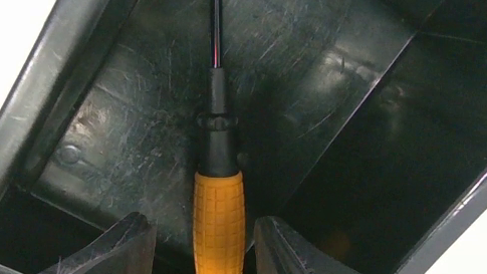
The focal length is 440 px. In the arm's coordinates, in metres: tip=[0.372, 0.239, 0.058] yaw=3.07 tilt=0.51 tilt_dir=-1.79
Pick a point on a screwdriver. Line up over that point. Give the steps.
Screwdriver: at (219, 186)
Spot straight below the gripper: (198, 190)
Error right in the picture: about 0.009 m
Error up in the picture: about 0.003 m
Picture right, in the arm's axes = (cos(yaw), sin(yaw)) = (cos(3.07), sin(3.07)) = (-0.997, 0.072)
Picture up, in the arm's axes = (-sin(yaw), cos(yaw)) = (-0.072, -0.997)
Move = error right * picture right + error up * picture up = 0.009 * (-0.997, 0.072) + 0.003 * (-0.072, -0.997) = (-0.009, -0.002) m
Target = tip + move = (0.372, 0.239) + (-0.009, -0.002) = (0.363, 0.237) m
Length of the move = sqrt((-0.009)^2 + (-0.002)^2) = 0.009 m
Lined up before the move (within 0.02 m)? 0.009 < 0.02, so yes
